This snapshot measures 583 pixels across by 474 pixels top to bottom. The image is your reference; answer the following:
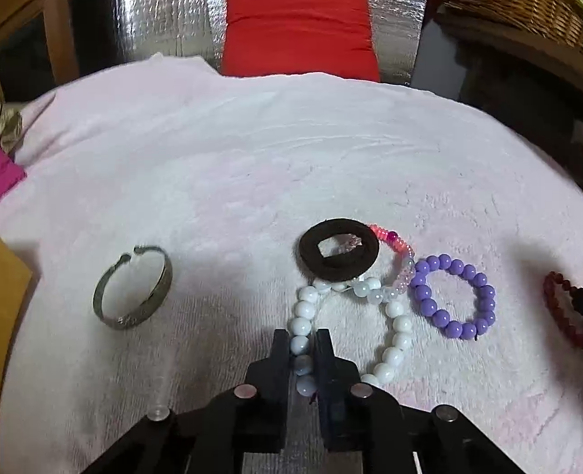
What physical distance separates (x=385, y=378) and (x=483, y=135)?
43.4 cm

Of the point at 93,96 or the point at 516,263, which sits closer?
the point at 516,263

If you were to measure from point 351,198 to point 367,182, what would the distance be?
28mm

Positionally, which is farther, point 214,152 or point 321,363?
point 214,152

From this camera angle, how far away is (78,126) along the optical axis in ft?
1.196

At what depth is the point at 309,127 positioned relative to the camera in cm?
28.8

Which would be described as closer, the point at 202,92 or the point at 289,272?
the point at 289,272

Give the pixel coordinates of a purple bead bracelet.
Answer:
(452, 295)

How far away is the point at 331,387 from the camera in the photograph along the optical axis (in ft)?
0.262

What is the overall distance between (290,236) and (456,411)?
0.133m

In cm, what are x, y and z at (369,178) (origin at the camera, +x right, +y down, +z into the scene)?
(6.3, -4.8, 21.6)

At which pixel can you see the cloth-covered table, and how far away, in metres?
(297,158), 0.235 metres

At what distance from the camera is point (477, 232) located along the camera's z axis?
0.181 metres

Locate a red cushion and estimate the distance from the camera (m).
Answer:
(300, 29), 0.575 m

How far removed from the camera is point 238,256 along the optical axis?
16.2cm

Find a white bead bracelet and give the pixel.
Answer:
(396, 323)

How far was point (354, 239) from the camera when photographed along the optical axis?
0.523 feet

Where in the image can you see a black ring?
(338, 250)

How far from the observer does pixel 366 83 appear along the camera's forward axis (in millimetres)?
485

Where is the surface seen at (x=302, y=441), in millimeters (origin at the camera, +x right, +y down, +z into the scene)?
(4, 83, 92)

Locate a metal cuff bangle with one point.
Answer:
(133, 286)

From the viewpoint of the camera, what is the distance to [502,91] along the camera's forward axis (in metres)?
0.681

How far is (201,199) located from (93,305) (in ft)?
0.353
